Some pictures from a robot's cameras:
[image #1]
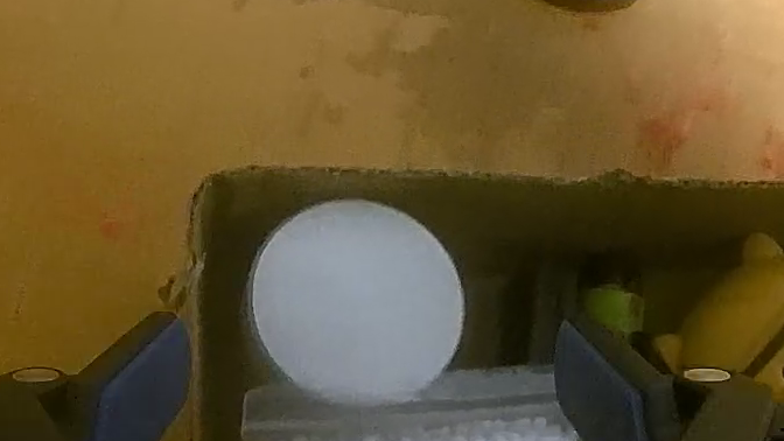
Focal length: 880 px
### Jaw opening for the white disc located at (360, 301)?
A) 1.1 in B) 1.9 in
B)

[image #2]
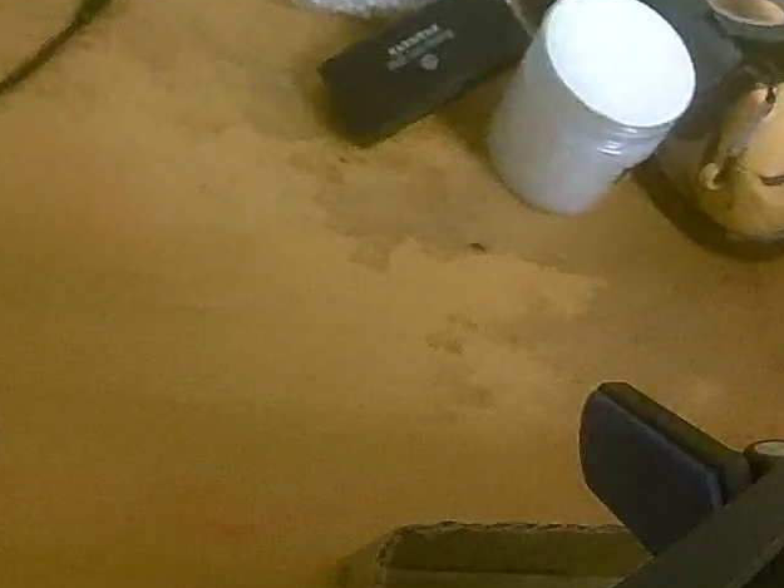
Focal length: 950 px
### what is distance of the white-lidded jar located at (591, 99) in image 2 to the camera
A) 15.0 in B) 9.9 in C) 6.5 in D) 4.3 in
B)

